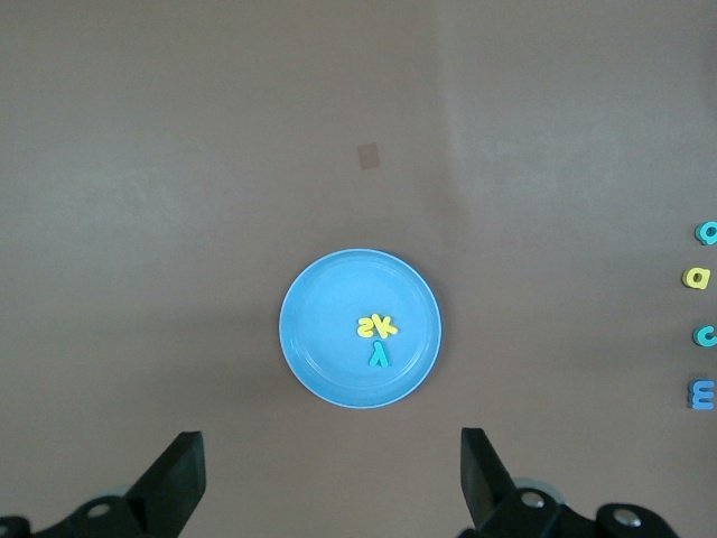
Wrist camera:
fingertips—the blue plate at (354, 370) distance (centimeters)? Answer: About 39.3 cm.
